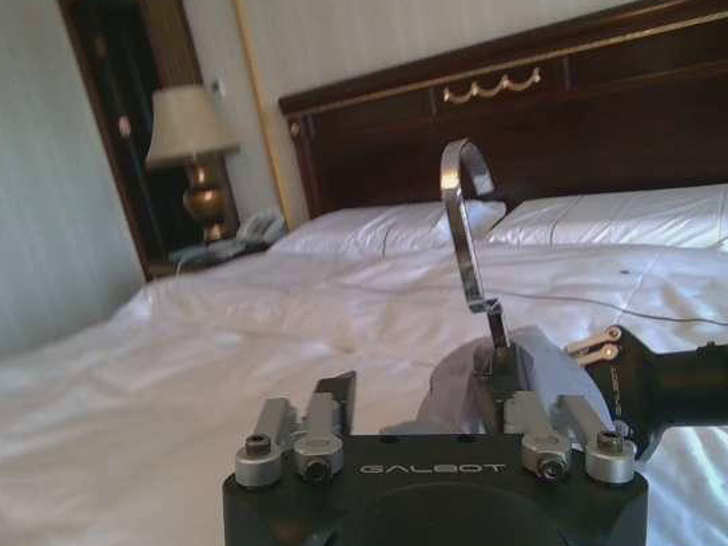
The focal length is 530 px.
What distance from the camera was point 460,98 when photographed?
6.000ft

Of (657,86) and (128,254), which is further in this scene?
(128,254)

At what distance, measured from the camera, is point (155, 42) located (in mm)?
2815

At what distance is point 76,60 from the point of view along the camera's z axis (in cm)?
337.5

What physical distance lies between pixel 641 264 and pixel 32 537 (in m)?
0.989

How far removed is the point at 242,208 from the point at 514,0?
1.730 m

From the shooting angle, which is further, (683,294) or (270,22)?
(270,22)

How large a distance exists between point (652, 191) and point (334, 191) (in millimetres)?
1307

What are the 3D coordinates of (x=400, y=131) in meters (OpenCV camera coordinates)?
(0.141, -0.548, 2.026)

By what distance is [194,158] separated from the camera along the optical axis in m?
2.505

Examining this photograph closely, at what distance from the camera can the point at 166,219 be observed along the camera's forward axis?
3694 millimetres

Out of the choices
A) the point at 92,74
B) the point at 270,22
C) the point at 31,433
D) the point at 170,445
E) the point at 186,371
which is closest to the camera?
the point at 170,445

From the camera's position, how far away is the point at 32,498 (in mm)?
730

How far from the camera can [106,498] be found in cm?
69.2

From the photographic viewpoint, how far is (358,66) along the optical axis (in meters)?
2.107

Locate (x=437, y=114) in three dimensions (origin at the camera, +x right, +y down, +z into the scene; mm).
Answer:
(270, -581, 1906)

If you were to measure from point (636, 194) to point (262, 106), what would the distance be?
1.724 metres
